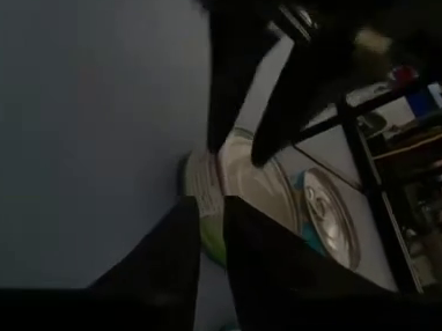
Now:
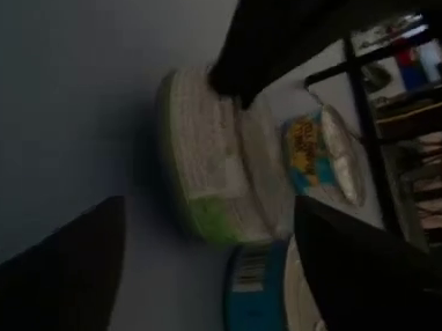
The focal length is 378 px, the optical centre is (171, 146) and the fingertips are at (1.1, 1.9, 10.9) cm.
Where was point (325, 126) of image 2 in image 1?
[307, 189]
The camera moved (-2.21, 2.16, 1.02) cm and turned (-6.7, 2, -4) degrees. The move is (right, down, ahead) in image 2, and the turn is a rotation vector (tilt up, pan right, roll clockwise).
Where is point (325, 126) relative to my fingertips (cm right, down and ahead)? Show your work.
Same point in image 1: (307, 189)
Lens distortion: small
With the camera's turn undone = (307, 189) rotated by (6.7, -2, 4) degrees = (290, 153)
Shift in x = 290 − 325 = -35 px
Pixels from centre = 290 − 171 = 119 px
Depth = (focal length × move right − pixels from centre × move ahead) / shift = (378 × (-2.21) − 119 × 1.02) / (-35) = (-835.38 − 121.38) / (-35) = -956.76 / (-35) = 27.3 cm
Right of the camera = (x − centre x) × depth / focal length = (325 − 171) × 27.3 / 378 = 11.1 cm
Down from the camera = (y − centre y) × depth / focal length = (126 − 146) × 27.3 / 378 = -1.4 cm
Offset = (right, down, depth) − fingertips = (11.1, -1.4, 27.3) − (1.1, 1.9, 10.9) = (10.0, -3.3, 16.4) cm
Between the fingers? no
